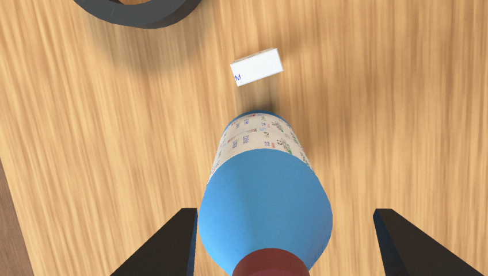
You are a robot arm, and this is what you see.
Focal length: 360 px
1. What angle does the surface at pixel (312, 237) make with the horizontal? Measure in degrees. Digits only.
62
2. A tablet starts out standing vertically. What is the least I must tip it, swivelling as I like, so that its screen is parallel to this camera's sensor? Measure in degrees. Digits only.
76
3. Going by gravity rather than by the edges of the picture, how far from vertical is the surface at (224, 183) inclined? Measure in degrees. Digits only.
27
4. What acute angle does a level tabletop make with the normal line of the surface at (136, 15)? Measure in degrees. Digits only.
90
